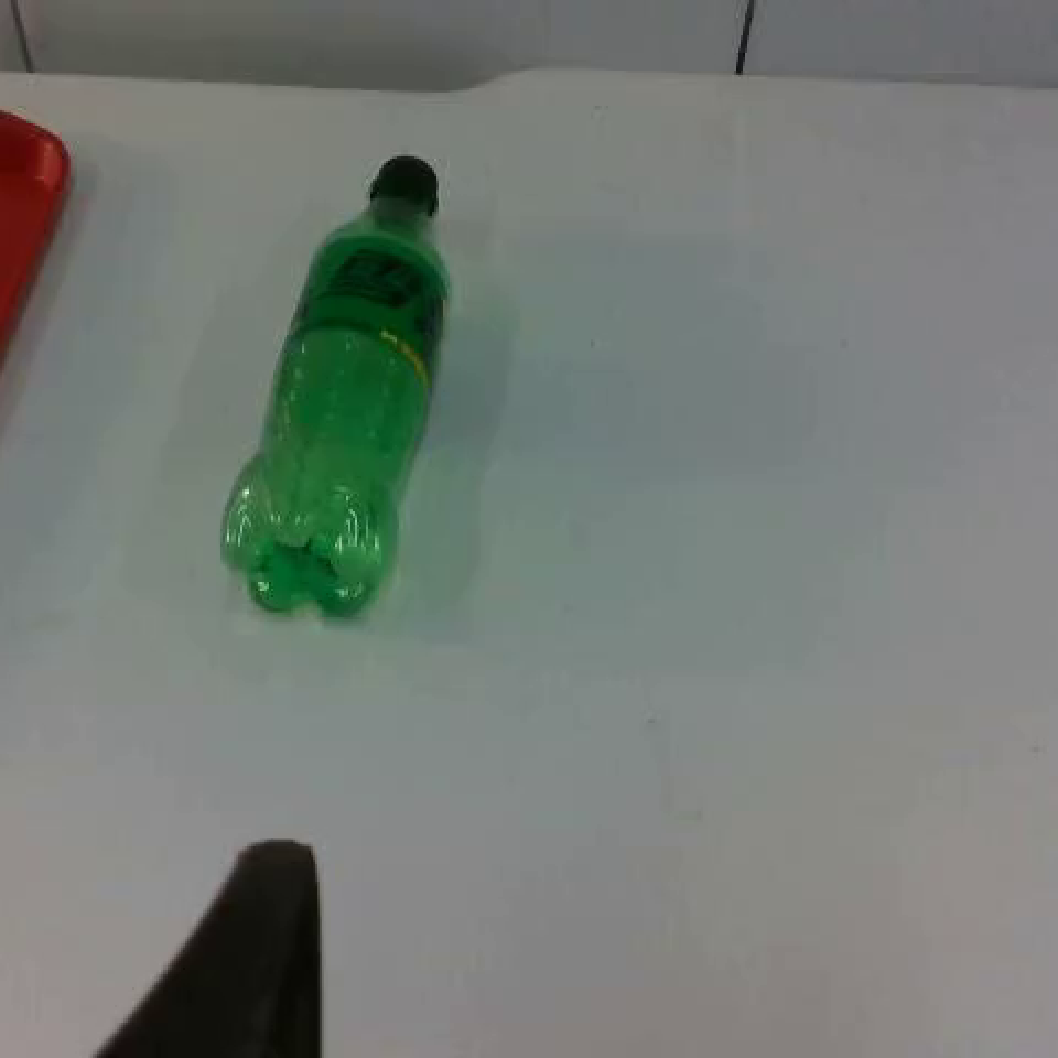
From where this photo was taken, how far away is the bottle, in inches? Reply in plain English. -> The distance from the camera to the bottle is 18.3 in.
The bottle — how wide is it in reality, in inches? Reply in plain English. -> Width-wise, the bottle comes in at 2.4 in.
